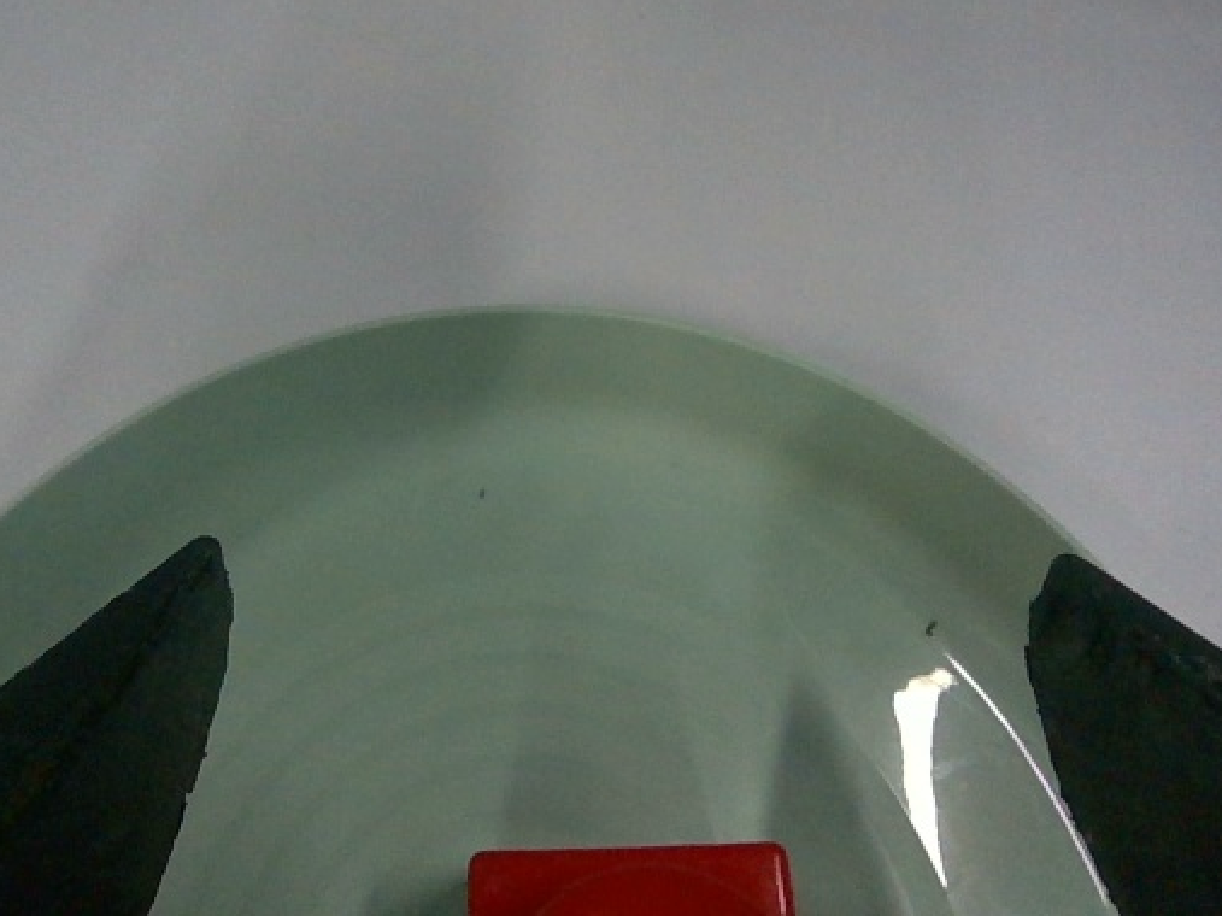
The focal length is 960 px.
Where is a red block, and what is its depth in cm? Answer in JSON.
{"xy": [688, 878], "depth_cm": 10.0}
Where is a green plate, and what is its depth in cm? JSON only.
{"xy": [586, 577], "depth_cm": 14.1}
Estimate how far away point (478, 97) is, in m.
0.20
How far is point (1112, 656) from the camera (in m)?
0.09
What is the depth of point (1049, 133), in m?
0.20
